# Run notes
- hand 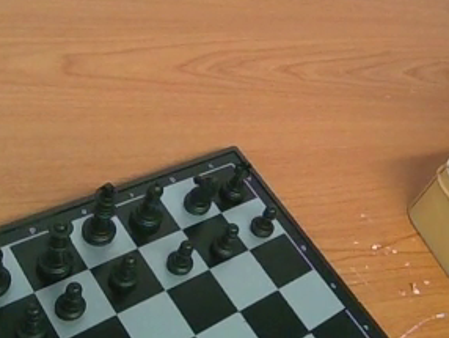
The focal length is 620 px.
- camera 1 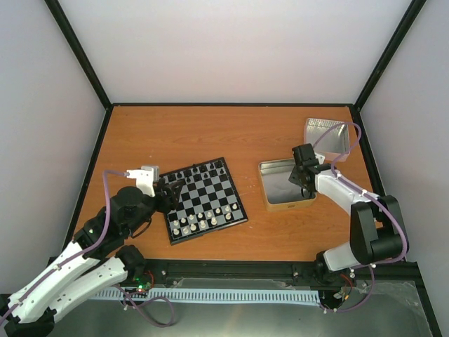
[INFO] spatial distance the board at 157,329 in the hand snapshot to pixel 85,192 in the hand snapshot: 4.3 inches
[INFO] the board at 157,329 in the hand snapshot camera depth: 13.4 inches
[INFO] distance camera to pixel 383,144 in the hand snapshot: 20.5 inches
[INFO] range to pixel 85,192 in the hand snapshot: 15.9 inches
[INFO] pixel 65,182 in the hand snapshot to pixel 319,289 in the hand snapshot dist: 6.9 inches
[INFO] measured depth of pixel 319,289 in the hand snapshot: 15.2 inches
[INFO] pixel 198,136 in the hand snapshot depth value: 18.3 inches
